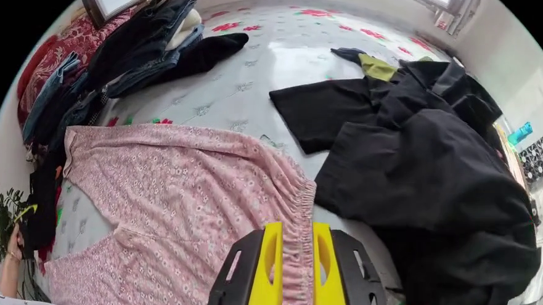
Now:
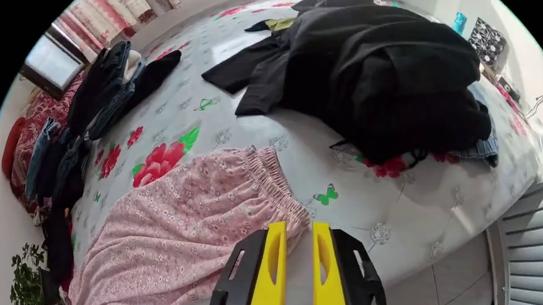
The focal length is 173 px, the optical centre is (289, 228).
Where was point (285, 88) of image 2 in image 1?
[386, 227]
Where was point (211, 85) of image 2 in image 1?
[279, 117]
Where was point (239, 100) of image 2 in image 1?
[314, 172]
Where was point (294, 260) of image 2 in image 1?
out of view
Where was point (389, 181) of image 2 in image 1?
out of view
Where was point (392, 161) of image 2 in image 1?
out of view
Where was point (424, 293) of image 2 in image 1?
out of view
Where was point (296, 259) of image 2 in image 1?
out of view
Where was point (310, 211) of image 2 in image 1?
out of view
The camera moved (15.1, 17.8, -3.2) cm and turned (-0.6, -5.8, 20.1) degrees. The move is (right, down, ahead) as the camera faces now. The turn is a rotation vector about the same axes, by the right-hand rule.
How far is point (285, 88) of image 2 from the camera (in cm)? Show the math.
Same point in image 1: (386, 227)
Lens distortion: too large to triangulate
Depth by eye ≈ 23.0 cm
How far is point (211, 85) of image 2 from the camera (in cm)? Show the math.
Same point in image 1: (279, 117)
Lens distortion: too large to triangulate
Depth by eye ≈ 36.1 cm
